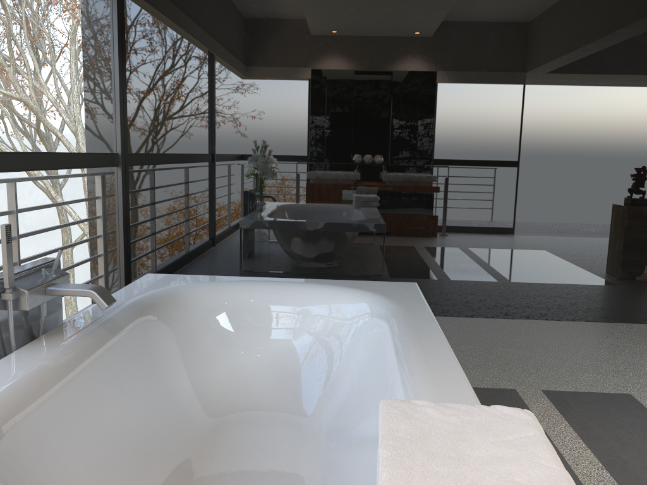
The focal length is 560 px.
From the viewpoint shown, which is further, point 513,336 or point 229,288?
point 513,336

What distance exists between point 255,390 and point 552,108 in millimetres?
2675

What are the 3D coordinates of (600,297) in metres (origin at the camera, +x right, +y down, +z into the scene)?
(1.91, 0.42, 3.86)

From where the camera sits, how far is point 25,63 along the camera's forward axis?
11258mm

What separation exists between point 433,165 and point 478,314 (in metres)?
1.09

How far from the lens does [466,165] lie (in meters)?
3.77

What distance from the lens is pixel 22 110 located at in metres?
3.96

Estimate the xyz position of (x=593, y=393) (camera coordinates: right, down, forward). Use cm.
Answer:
(130, 75, 270)

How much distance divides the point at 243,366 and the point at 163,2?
8.38 ft

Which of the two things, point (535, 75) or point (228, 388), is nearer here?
point (228, 388)

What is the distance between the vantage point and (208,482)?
184 cm

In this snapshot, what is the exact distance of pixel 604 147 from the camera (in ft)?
12.2

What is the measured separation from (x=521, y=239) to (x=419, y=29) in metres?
1.56

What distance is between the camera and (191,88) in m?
3.78

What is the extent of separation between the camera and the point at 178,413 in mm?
2142

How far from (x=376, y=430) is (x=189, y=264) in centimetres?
259

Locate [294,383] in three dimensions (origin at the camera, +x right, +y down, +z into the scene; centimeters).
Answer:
(-13, 64, 245)

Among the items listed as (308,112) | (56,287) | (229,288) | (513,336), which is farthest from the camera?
(308,112)

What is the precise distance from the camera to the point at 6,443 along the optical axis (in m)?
1.27

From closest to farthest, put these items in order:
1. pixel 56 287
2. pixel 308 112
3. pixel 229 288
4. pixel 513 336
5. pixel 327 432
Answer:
pixel 56 287 → pixel 327 432 → pixel 229 288 → pixel 513 336 → pixel 308 112

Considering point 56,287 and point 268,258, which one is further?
point 268,258

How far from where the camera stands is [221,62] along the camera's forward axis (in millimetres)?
3749

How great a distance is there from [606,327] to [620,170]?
3.46 ft
